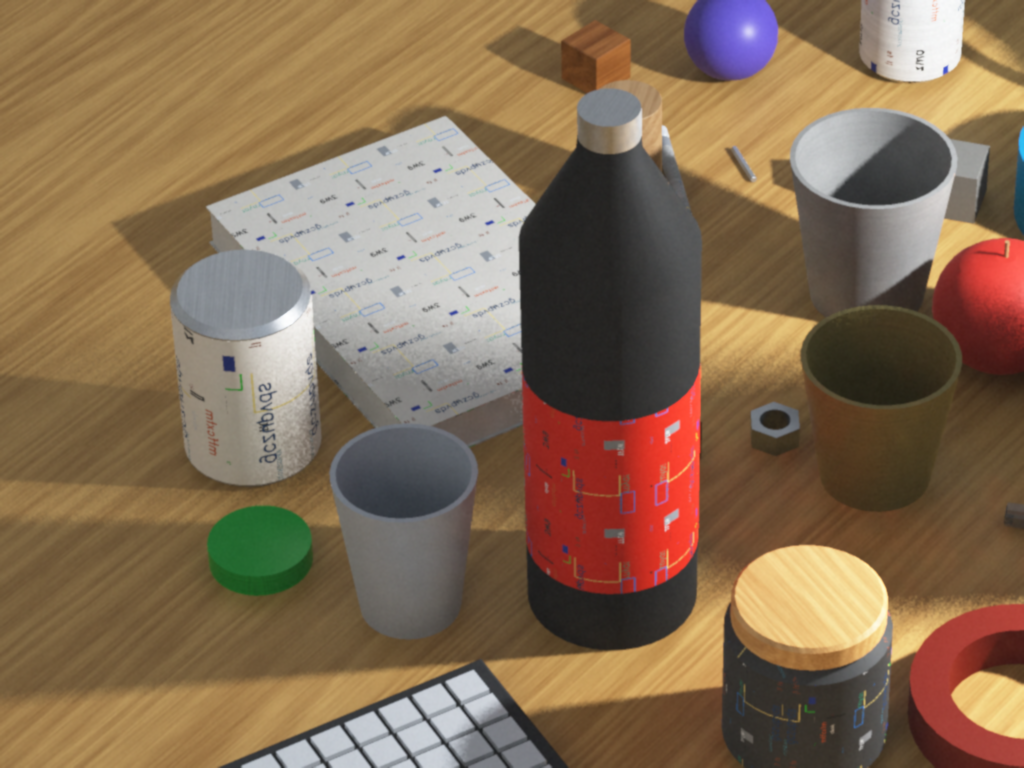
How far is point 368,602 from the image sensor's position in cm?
197.6

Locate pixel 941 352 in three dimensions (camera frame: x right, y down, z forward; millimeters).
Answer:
(226, -17, 2038)

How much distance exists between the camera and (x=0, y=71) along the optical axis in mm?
2370

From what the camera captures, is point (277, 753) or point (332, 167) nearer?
point (277, 753)

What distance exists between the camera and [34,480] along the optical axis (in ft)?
6.84

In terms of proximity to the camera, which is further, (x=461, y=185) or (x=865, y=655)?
(x=461, y=185)

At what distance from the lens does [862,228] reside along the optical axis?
210.4 centimetres

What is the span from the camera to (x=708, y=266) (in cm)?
221.1

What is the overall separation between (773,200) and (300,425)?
35.4 cm

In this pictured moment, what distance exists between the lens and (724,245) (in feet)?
7.30

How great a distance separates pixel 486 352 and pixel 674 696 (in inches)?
10.19

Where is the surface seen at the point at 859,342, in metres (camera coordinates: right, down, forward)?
(0.185, -0.022, 2.058)

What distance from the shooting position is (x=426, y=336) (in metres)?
2.13

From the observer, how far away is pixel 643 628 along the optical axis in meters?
1.97

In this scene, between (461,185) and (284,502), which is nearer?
(284,502)

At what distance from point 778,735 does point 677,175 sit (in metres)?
0.49

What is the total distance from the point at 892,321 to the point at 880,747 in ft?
0.85

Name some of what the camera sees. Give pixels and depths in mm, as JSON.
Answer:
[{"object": "jar", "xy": [806, 661], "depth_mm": 1841}, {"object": "nut", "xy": [775, 420], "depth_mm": 2099}]
